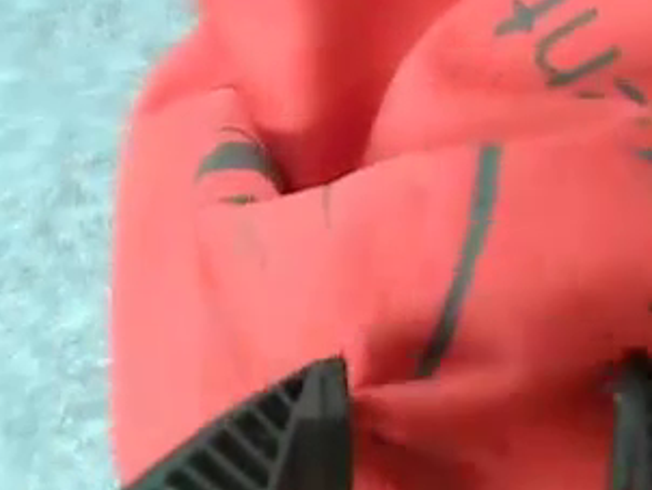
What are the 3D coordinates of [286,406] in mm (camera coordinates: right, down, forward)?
(-5, 20, 123)

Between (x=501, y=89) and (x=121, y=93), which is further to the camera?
(x=121, y=93)

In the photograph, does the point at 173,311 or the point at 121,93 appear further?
the point at 121,93

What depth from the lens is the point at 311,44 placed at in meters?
0.187

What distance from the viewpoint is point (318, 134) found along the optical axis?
0.194 meters

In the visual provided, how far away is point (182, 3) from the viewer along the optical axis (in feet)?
0.907

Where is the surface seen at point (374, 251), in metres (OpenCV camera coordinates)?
(0.008, 0.001, 0.154)

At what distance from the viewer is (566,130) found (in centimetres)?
14.7

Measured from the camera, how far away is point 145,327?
9.03 inches

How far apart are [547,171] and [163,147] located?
4.46 inches

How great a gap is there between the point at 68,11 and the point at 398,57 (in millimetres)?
145

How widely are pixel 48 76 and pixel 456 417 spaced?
0.668ft

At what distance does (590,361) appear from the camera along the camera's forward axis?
0.456ft

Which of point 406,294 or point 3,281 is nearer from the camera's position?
point 406,294

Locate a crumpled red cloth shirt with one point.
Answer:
[579, 199]

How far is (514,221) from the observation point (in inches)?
5.55

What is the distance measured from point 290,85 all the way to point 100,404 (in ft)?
0.454

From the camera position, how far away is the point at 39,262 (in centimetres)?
30.4
